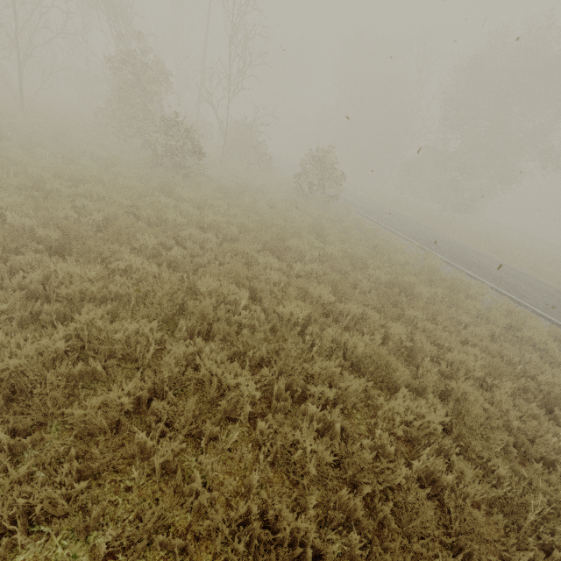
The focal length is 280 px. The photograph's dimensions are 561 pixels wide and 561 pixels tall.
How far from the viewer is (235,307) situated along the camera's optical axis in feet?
18.9

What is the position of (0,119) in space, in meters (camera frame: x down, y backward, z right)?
(-6.62, -11.54, -11.52)

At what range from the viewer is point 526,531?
328 centimetres

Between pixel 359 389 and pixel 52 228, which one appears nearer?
pixel 359 389

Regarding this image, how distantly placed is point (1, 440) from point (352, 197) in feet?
78.3

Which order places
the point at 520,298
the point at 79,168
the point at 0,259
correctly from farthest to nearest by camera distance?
1. the point at 520,298
2. the point at 79,168
3. the point at 0,259

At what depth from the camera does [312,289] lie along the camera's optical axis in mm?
6266

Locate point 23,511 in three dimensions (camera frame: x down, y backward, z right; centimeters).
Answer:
(188, -228, -209)

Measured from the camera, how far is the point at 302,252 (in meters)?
9.32

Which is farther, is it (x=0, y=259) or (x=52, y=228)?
(x=52, y=228)

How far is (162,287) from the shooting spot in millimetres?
4984

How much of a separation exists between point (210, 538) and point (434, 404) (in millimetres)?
3756

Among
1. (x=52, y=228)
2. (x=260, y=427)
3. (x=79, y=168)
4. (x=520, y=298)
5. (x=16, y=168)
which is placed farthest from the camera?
(x=520, y=298)

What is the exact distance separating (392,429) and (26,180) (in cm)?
1038

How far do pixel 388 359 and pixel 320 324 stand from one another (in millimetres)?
1494

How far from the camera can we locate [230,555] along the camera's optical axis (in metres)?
2.55

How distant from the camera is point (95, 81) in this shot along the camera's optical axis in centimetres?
2506

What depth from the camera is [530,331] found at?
759 centimetres

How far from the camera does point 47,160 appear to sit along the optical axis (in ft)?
31.4

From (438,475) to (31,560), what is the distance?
4.16 metres

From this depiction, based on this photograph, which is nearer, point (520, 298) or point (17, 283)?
point (17, 283)

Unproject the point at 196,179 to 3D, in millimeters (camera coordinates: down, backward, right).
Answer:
(-4458, -12352, -3686)

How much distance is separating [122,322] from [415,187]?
30439mm
